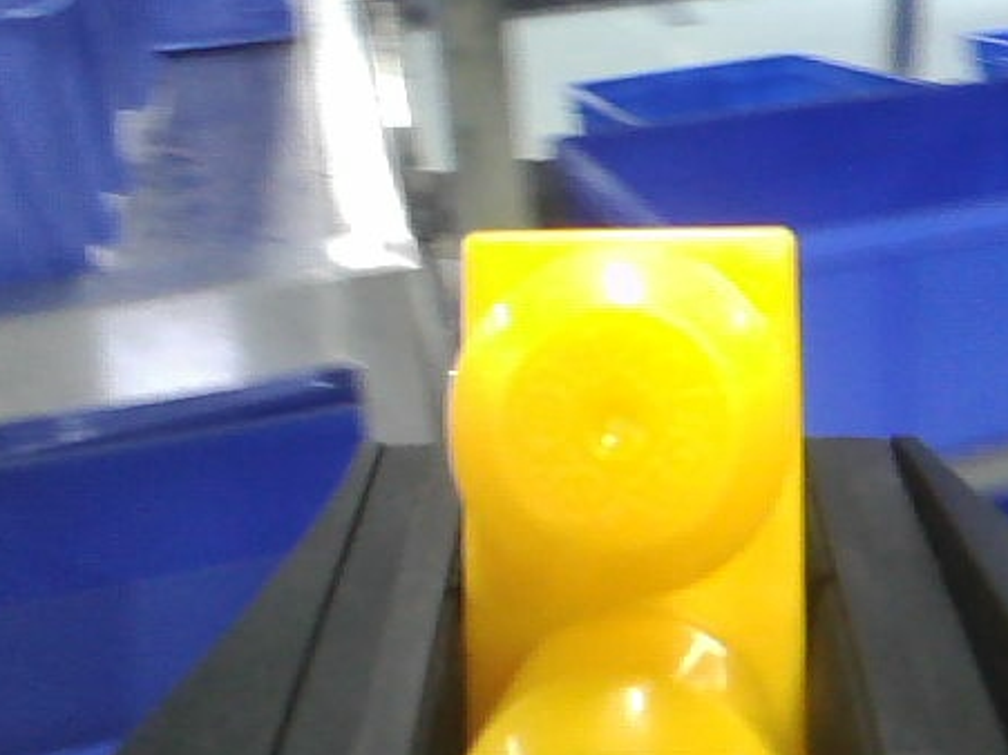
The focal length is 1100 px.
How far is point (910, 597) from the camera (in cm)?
8.8
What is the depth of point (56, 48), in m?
0.56
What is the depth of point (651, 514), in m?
0.09
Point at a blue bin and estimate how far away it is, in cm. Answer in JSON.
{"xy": [928, 287], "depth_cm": 72.3}
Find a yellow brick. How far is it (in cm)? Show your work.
Position in the image: (626, 396)
Endpoints: (462, 516), (806, 512)
Span in pixels = √((806 - 462)² + (516 - 512)²) = 344 px
True span ≈ 2.9 cm
Distance = focal length · true span / span in pixels = 1100 · 2.9 / 344 = 9.3 cm
